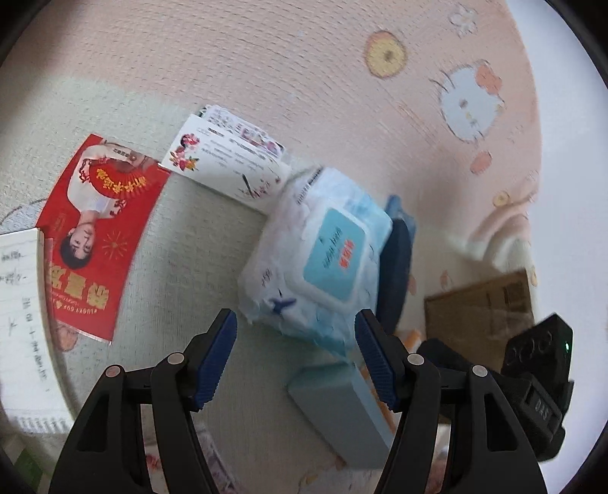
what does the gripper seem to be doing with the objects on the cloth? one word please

grasping

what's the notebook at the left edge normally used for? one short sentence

it's used for writing notes.

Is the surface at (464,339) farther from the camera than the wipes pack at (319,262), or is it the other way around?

The surface at (464,339).

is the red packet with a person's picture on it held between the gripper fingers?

no, it's lying on the cloth

